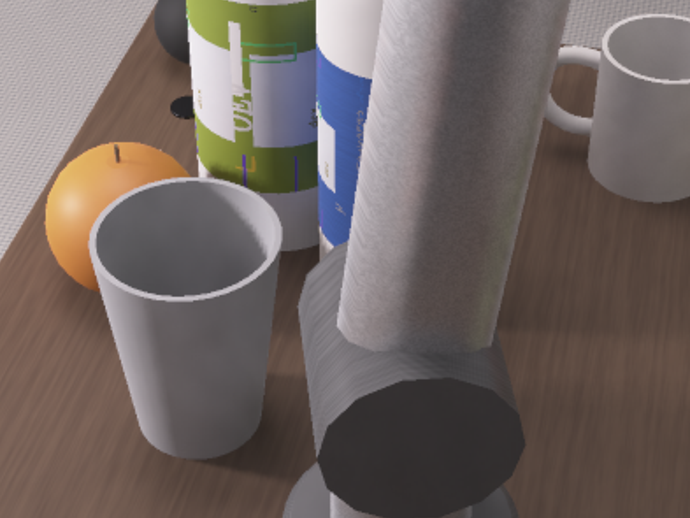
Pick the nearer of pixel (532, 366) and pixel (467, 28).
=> pixel (467, 28)
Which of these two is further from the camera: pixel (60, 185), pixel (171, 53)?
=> pixel (171, 53)
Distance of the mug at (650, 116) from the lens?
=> 856 mm
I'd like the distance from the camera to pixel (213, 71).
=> 797 mm
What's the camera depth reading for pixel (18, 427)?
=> 761 mm
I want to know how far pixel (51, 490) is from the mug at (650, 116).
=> 371 mm
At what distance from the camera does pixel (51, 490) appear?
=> 731 mm
